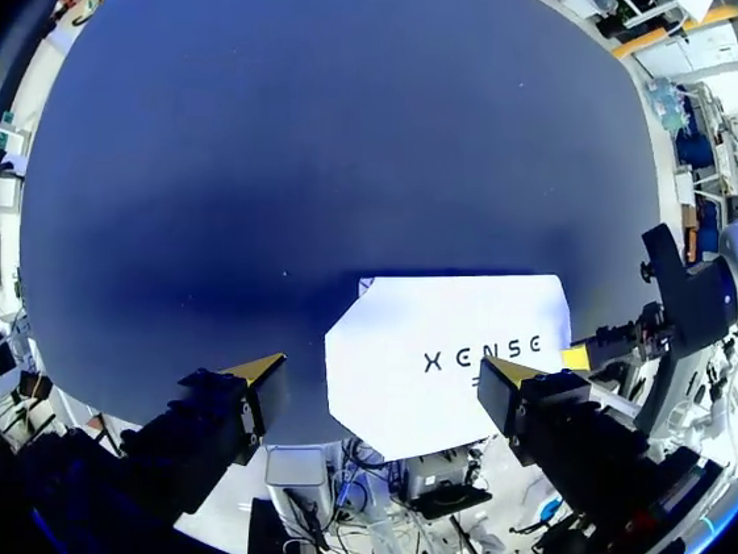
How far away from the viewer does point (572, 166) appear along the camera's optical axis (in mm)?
273

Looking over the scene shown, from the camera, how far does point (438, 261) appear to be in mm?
251

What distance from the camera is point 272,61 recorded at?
0.648 feet

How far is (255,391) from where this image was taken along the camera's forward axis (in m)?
0.085

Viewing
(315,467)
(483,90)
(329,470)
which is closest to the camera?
(483,90)

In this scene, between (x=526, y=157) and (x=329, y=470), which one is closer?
(x=526, y=157)

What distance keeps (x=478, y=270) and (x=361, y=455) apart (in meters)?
1.038

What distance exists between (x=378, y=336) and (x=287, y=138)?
181mm

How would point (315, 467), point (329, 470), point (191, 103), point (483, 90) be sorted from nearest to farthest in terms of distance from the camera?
point (191, 103), point (483, 90), point (315, 467), point (329, 470)

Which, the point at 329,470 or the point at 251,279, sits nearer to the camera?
the point at 251,279

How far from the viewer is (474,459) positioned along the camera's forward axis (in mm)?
1231

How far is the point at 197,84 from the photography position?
0.609 feet

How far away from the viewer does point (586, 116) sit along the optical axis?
0.273m

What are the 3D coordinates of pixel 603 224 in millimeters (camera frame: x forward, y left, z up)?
(296, -343, 72)

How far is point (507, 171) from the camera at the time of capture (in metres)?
0.254

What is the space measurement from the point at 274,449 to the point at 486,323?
109.2 centimetres

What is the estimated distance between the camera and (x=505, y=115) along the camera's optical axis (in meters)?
0.247

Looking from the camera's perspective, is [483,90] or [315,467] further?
[315,467]

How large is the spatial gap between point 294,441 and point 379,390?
13.6 cm

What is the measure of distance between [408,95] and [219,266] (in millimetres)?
236

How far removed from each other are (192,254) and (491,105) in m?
0.337

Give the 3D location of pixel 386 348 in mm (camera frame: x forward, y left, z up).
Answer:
(202, -12, -53)

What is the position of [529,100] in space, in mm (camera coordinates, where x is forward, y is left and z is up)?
(251, -198, 218)
